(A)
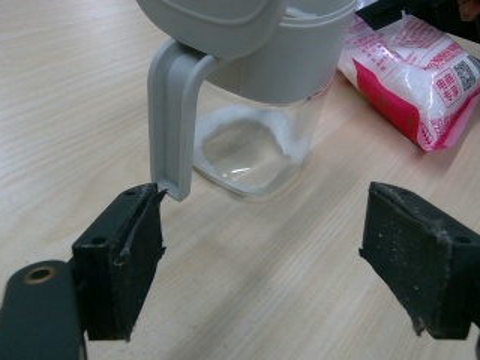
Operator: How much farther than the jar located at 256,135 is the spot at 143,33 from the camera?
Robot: Around 10.2 centimeters deeper.
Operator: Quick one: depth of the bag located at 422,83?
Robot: 23.2 centimeters from the camera.
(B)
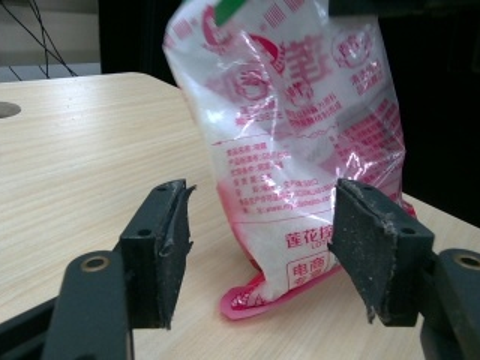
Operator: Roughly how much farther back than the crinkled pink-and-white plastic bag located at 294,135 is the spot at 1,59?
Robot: Something like 114.6 centimeters.
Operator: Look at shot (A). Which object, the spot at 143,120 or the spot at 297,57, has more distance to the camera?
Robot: The spot at 143,120 is the more distant one.
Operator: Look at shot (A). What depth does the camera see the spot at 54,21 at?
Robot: Roughly 33.9 centimeters from the viewpoint.
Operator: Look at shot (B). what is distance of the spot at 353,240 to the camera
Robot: Close to 9.1 centimeters.
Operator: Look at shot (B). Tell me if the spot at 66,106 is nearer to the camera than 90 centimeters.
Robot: Yes
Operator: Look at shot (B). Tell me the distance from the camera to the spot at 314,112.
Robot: That's 17.3 centimeters.
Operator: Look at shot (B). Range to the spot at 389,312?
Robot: Maybe 7.6 centimeters.
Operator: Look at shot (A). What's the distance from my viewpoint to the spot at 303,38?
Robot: Roughly 12.6 centimeters from the viewpoint.
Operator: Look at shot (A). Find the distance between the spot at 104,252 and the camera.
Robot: Maybe 6.5 centimeters.
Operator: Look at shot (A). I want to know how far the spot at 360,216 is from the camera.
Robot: Roughly 19.4 centimeters.
